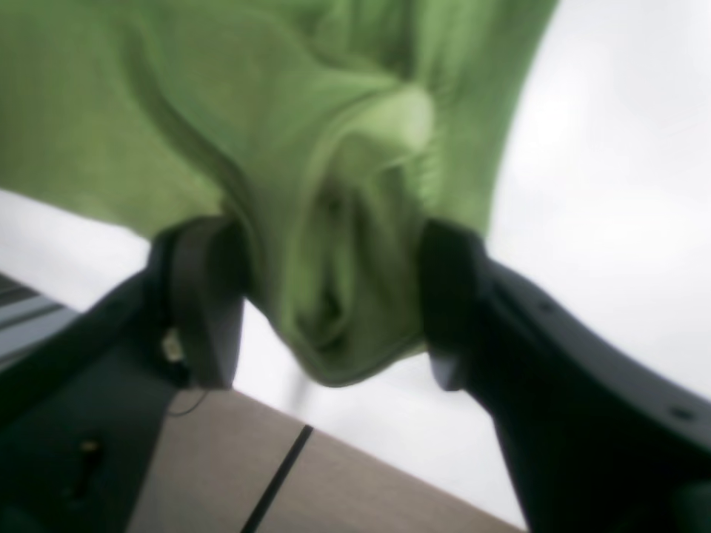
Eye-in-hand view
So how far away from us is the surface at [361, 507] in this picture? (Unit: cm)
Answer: 101.9 centimetres
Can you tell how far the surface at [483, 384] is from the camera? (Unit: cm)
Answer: 8.5 centimetres
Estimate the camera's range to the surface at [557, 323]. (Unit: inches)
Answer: 2.8 inches
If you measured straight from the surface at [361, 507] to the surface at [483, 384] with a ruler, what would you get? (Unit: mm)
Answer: 1100 millimetres
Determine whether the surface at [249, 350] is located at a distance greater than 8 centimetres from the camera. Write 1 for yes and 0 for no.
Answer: 1
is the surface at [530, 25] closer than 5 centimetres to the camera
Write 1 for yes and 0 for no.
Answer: 0
